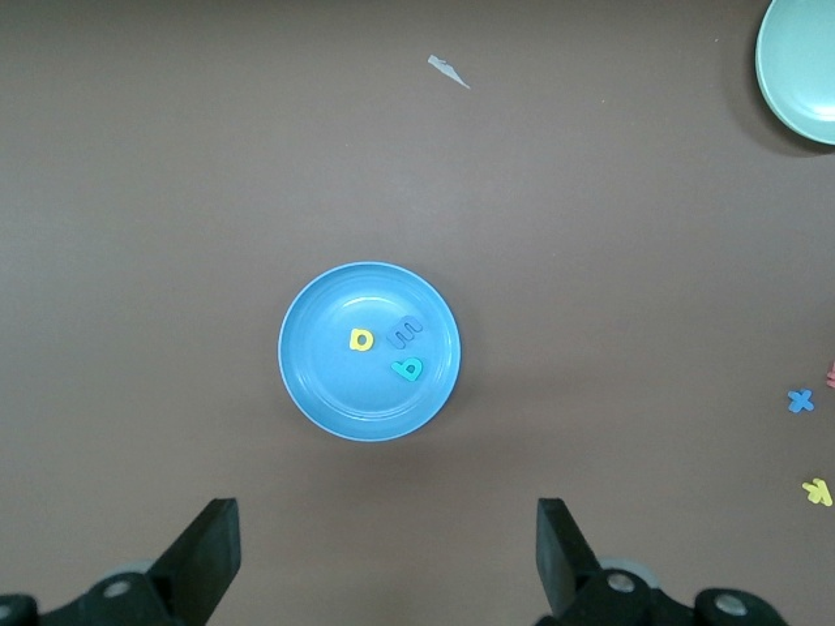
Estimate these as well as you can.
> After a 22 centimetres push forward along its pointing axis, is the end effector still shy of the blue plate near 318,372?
Yep
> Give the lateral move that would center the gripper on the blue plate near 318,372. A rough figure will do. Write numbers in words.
Left: eleven centimetres
